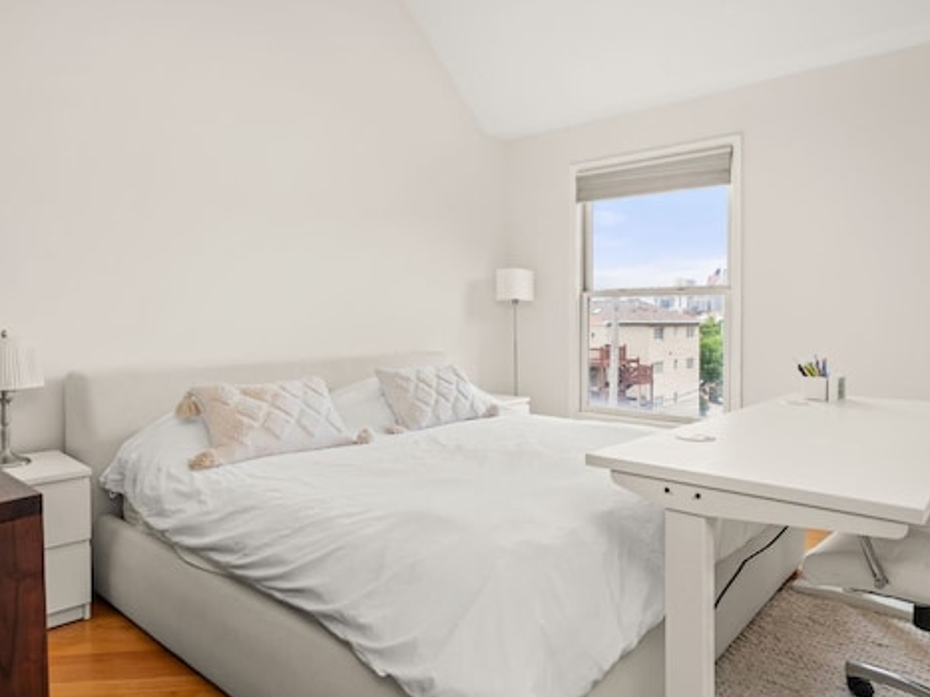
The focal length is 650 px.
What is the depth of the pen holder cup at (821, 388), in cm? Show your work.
Edge pixels: (801, 389), (846, 388)
Actual span ≈ 17.3 cm
Span in the image = √((846 − 801)² + (389 − 388)²) = 45 px
Depth = focal length × actual span / span in the image = 650 × 17.3 / 45 = 249.9 cm
